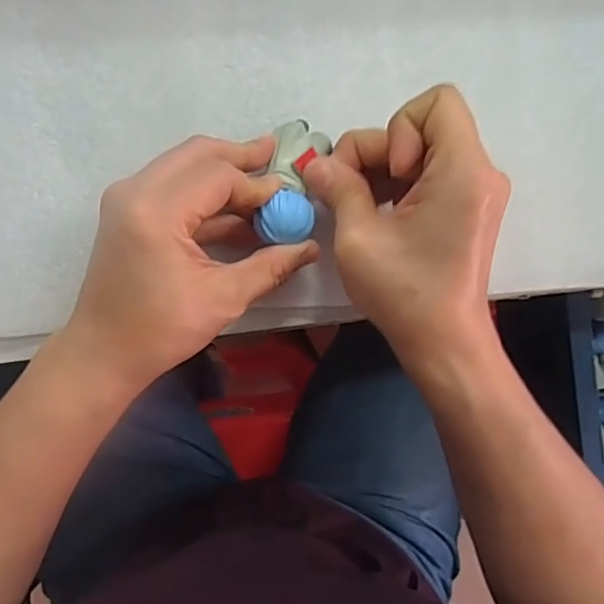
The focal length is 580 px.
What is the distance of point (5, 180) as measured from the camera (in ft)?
0.84

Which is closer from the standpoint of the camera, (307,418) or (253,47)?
(253,47)

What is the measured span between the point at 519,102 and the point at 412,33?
0.222ft

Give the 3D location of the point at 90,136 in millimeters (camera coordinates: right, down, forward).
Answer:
(-102, -78, 270)

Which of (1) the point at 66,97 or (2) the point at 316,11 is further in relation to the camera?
(2) the point at 316,11

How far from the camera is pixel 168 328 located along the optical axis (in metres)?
0.22

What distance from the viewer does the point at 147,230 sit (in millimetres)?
211

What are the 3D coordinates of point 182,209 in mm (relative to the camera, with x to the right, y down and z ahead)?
(-46, -34, 217)

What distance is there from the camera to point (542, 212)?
32.6 centimetres

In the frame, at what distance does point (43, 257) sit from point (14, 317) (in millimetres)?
31

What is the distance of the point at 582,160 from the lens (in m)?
0.34

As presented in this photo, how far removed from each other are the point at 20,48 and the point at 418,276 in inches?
8.23

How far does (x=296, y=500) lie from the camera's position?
41.5cm

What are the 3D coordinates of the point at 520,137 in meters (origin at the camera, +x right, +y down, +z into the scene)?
(0.113, -0.085, 0.327)

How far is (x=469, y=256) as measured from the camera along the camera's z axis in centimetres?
23.7

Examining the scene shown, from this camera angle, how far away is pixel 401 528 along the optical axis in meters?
0.48

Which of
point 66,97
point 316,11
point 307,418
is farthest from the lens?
point 307,418

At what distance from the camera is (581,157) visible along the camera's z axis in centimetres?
33.7

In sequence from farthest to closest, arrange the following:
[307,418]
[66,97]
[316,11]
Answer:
[307,418] → [316,11] → [66,97]

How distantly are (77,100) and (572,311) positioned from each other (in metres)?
0.42

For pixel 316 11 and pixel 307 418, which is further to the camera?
pixel 307 418

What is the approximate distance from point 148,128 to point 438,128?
0.13 metres

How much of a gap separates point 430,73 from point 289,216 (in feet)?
0.39
